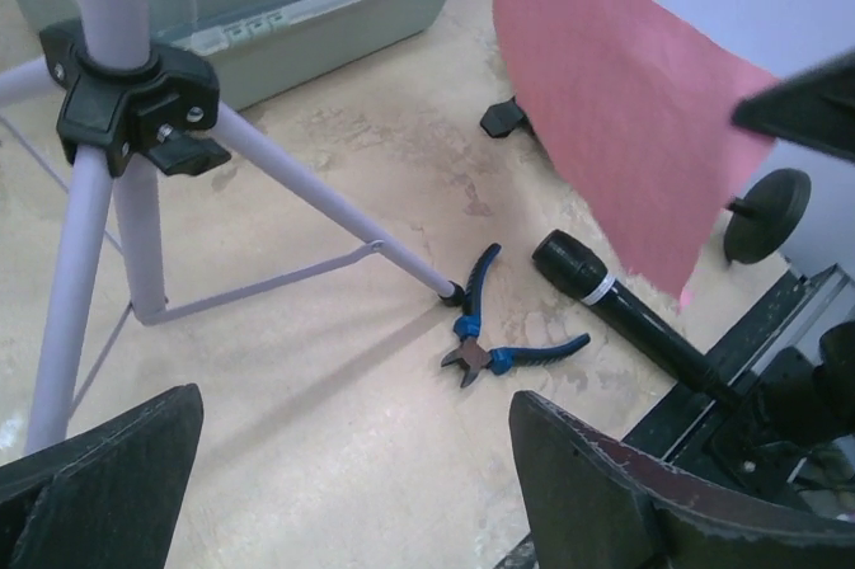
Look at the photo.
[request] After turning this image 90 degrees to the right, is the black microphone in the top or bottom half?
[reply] Bottom
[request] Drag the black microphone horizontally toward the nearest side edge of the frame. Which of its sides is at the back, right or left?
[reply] Left
